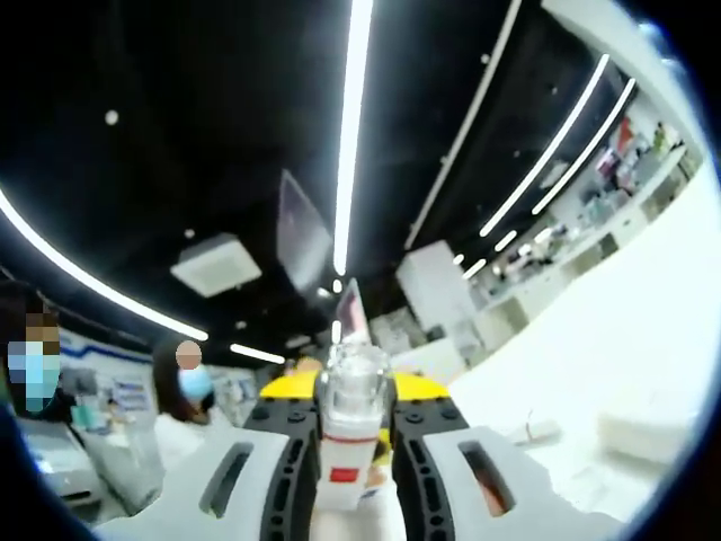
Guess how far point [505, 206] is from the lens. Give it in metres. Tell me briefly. In camera coordinates, point [505, 206] has a depth of 3.980 m.
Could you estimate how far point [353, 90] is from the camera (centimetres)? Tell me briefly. Measured from the camera, point [353, 90] is 143.3 cm away.
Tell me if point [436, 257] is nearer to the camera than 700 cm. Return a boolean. true
